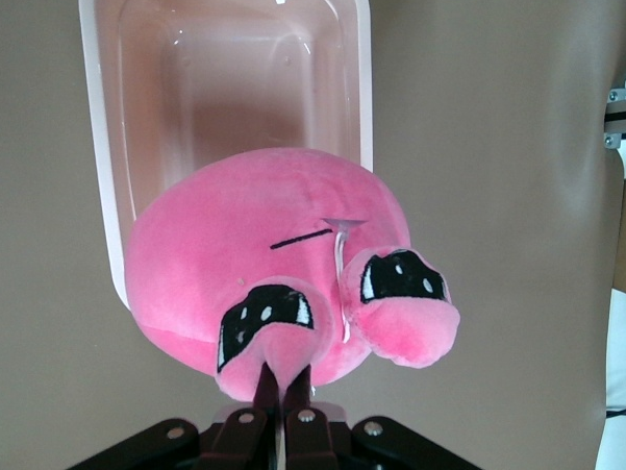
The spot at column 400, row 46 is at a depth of 49.8 centimetres.
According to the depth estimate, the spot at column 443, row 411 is 59.2 centimetres from the camera.
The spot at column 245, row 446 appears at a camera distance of 10.3 centimetres.
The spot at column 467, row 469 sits 9.2 centimetres from the camera.
